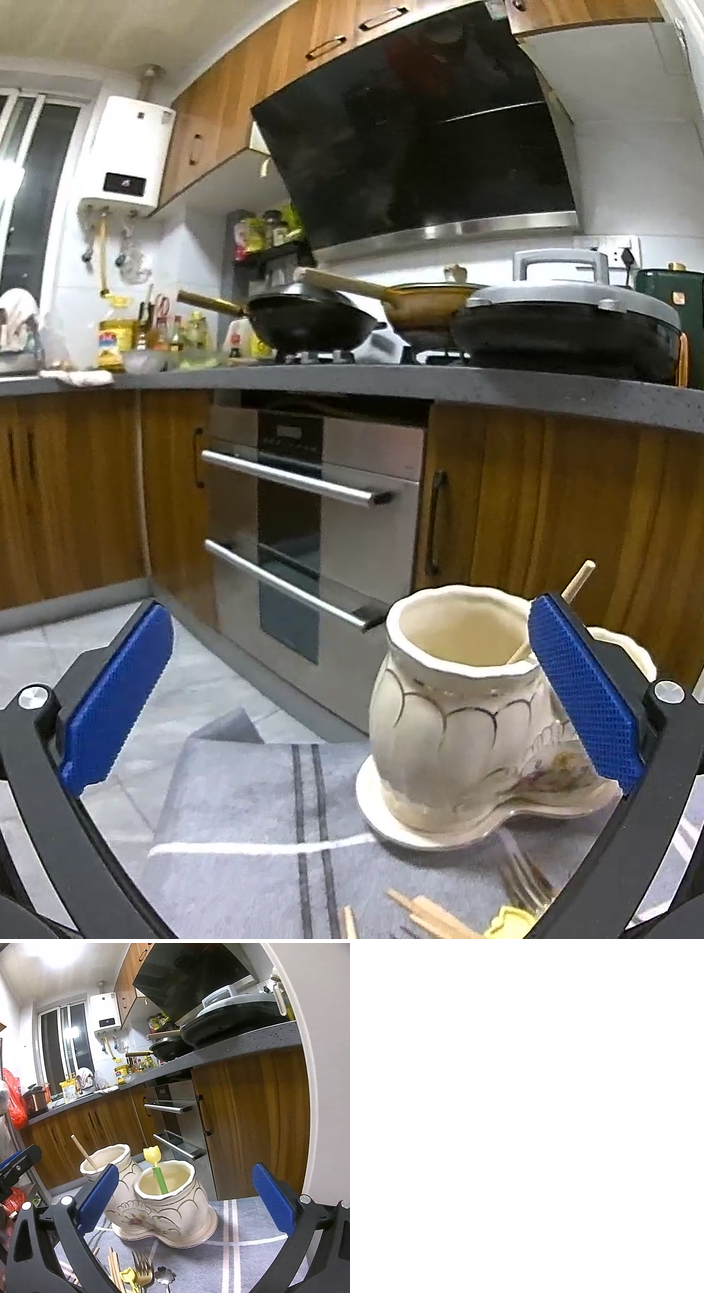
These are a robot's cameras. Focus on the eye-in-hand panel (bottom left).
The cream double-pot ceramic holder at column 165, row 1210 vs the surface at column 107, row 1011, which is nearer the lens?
Looking at the cream double-pot ceramic holder at column 165, row 1210 and the surface at column 107, row 1011, the camera sits closer to the cream double-pot ceramic holder at column 165, row 1210.
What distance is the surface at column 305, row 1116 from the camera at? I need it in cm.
Along the camera's viewing axis, the surface at column 305, row 1116 is 25.0 centimetres out.
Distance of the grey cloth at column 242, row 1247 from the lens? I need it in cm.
The distance from the camera to the grey cloth at column 242, row 1247 is 16.4 centimetres.
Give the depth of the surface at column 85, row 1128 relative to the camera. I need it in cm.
The z-distance from the camera to the surface at column 85, row 1128 is 136.1 centimetres.
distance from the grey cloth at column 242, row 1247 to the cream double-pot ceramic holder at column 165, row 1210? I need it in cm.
Measured point to point, the grey cloth at column 242, row 1247 and the cream double-pot ceramic holder at column 165, row 1210 are 13.1 centimetres apart.
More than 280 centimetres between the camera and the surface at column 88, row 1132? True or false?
false
